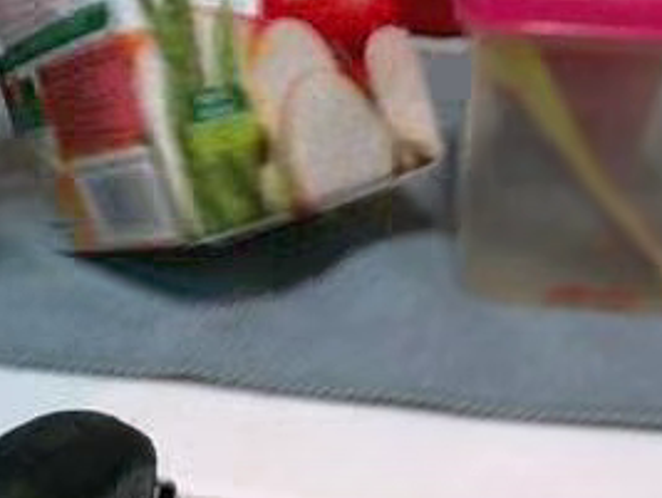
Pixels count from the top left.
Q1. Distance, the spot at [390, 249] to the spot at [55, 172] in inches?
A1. My estimate is 3.0 in.

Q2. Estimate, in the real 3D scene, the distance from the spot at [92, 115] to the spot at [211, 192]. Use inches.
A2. Somewhere around 1.1 in.

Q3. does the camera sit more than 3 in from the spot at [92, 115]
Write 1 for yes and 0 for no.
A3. 1

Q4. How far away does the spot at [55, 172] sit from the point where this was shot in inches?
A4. 8.9 in or so.

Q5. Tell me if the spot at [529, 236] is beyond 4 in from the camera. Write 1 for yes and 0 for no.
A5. 1

